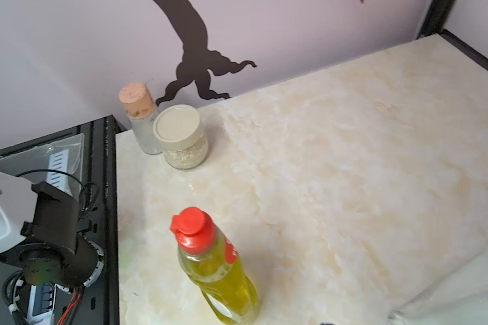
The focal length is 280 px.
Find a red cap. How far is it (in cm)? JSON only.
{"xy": [194, 231], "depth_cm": 19.2}
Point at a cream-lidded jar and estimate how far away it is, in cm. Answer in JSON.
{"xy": [180, 135], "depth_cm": 43.2}
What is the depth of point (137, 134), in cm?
48.3
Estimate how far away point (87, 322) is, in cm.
36.2
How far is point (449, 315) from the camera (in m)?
0.250
